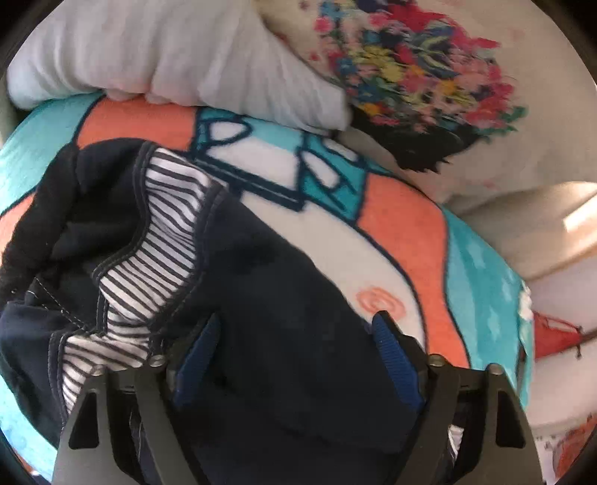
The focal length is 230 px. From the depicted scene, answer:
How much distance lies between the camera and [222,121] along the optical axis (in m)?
0.17

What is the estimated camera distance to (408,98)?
0.12m

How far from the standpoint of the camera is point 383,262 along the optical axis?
0.18 m

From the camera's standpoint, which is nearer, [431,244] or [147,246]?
[147,246]

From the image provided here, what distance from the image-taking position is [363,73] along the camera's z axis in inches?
4.74

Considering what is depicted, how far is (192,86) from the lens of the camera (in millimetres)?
131

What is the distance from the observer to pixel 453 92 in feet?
0.32

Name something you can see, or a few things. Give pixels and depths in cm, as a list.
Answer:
- striped waistband (157, 239): 11.5 cm
- turquoise blanket (481, 284): 25.1 cm

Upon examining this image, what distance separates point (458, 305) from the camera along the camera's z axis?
0.687ft

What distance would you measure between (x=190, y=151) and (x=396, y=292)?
201mm

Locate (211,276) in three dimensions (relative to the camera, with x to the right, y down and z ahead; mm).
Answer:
(-48, 15, 123)

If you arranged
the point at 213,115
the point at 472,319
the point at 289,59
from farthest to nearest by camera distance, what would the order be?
the point at 472,319
the point at 213,115
the point at 289,59

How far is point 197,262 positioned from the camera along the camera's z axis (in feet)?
0.40

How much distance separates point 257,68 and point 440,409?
216 millimetres

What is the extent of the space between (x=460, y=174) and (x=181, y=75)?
0.833 feet

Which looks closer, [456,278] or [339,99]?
[339,99]

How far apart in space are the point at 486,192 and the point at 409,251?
0.440 ft

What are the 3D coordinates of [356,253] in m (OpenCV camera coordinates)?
(0.046, 0.002, 0.174)
